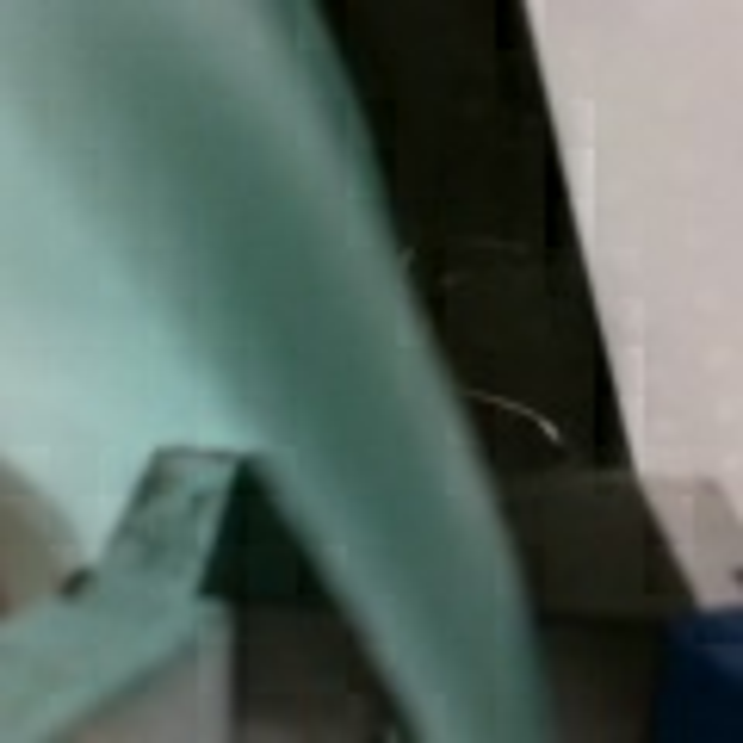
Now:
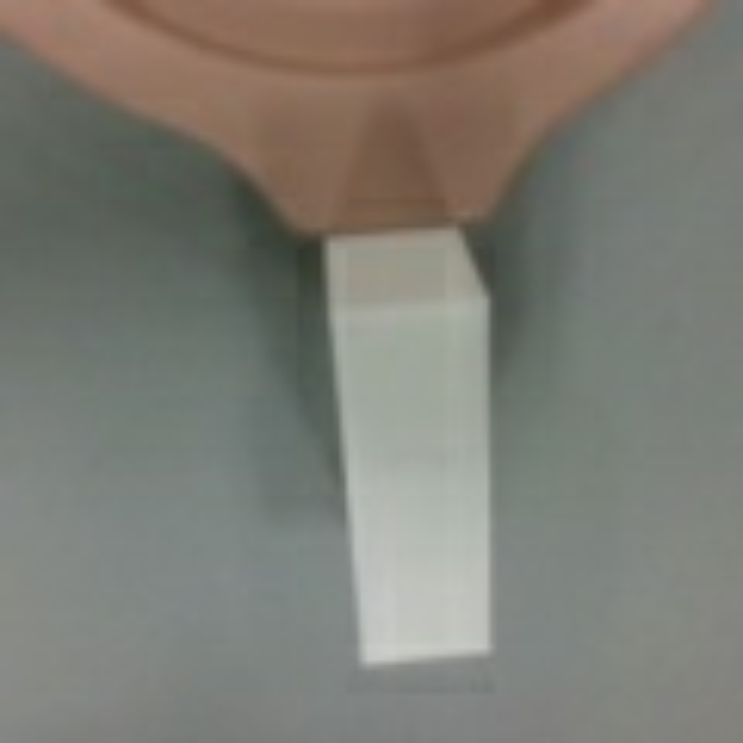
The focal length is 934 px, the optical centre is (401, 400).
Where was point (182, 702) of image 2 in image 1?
out of view
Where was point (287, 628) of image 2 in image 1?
out of view
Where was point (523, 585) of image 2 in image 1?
out of view
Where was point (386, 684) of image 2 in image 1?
out of view
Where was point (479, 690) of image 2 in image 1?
out of view
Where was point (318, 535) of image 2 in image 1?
out of view
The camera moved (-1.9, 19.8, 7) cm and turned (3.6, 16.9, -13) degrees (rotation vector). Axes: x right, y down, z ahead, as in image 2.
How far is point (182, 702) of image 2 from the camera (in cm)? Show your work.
In image 1: out of view, so can't triangulate
Depth ≈ 19.6 cm
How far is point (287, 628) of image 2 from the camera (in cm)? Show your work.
In image 1: out of view, so can't triangulate
Depth ≈ 18.9 cm
